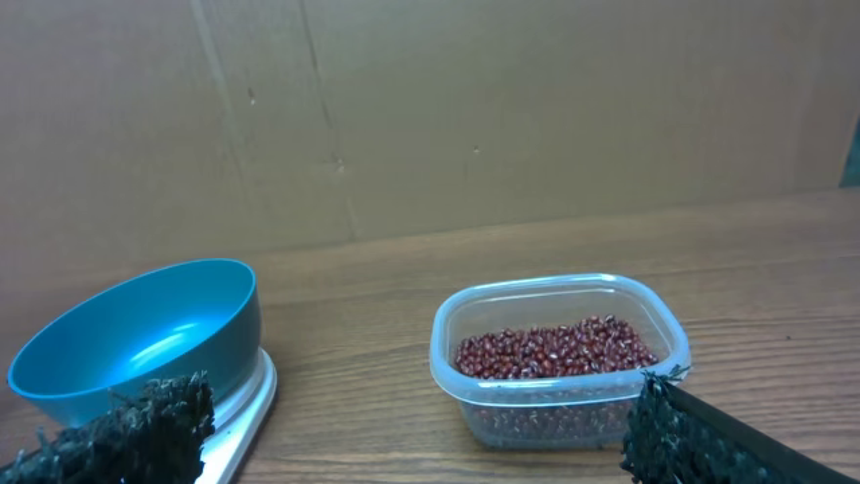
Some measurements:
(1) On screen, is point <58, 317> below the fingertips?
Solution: No.
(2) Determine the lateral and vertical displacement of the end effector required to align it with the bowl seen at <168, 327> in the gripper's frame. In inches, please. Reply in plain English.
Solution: The in-plane displacement from the gripper axis to the bowl seen at <168, 327> amounts to 9.5 in left and 6.6 in down.
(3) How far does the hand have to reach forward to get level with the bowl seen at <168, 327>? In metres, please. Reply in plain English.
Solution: The gripper's remaining advance to be level with the bowl seen at <168, 327> is 0.257 m.
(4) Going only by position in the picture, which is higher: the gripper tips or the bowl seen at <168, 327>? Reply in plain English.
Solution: The bowl seen at <168, 327> is higher in the picture.
